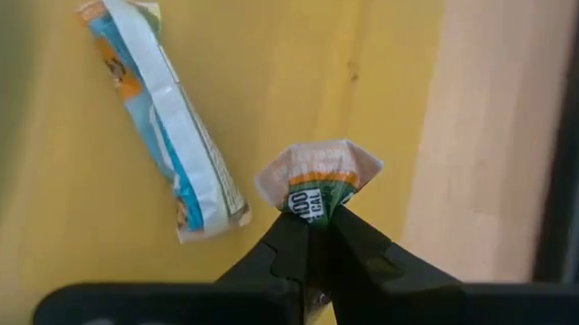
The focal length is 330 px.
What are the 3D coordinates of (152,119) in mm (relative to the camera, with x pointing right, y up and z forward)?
(-68, 21, 159)

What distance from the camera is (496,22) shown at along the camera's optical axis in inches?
8.37

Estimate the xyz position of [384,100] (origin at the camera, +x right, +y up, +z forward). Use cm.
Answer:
(5.7, 3.8, 20.0)

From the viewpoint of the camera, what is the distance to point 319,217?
0.089m

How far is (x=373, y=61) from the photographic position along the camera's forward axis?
7.80 inches

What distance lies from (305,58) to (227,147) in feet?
0.226

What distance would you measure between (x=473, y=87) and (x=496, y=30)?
0.039 m

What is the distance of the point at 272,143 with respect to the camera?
0.190m

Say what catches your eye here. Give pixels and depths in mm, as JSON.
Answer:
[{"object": "yellow tray floor", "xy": [380, 73], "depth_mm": 199}, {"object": "bar", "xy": [320, 175], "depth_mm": 93}]

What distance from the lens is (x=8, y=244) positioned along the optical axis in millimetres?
167

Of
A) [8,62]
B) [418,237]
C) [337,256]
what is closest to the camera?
[337,256]

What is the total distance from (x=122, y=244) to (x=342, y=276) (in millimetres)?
145

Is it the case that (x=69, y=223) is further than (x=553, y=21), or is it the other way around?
(x=553, y=21)

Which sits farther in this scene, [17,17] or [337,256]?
[17,17]

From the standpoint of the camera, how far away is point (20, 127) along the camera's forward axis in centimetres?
16.5

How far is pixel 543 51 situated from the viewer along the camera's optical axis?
0.219 m

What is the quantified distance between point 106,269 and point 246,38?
15.1cm

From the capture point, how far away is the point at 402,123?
0.203 m
